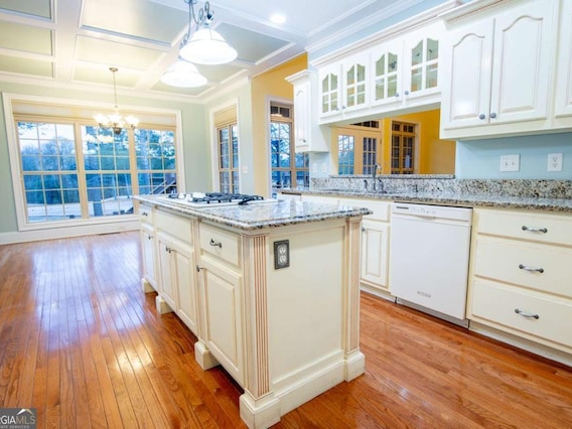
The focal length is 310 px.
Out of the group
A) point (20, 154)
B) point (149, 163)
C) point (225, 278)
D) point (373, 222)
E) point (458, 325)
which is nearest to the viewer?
point (225, 278)

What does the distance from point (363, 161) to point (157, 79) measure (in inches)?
149

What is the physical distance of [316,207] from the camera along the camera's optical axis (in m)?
1.59

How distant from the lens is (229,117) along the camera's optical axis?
6083 millimetres

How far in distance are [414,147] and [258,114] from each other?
11.2 feet

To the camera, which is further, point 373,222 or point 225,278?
point 373,222

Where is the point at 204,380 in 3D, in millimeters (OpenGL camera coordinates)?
(-429, -882, -1675)

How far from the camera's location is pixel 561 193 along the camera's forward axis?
195 centimetres

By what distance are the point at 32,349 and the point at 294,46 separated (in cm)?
404

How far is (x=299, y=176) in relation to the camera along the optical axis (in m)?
6.43

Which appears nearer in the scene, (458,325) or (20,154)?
(458,325)

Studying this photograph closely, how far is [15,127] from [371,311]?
6.20 meters

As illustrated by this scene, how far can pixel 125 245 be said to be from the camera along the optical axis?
4902 millimetres

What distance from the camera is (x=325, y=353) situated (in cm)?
156

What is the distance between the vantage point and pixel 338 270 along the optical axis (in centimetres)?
157

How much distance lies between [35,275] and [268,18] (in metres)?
3.79

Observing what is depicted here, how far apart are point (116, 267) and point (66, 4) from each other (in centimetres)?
271

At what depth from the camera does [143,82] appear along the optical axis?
5524 mm

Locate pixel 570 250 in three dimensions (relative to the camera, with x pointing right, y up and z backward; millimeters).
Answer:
(1468, -184, -1560)

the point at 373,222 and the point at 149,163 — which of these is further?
the point at 149,163

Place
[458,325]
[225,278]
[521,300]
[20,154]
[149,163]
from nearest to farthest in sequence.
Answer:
[225,278], [521,300], [458,325], [20,154], [149,163]

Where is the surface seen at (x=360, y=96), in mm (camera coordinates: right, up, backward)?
(739, 1175, -3077)

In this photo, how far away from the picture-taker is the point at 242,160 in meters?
5.64
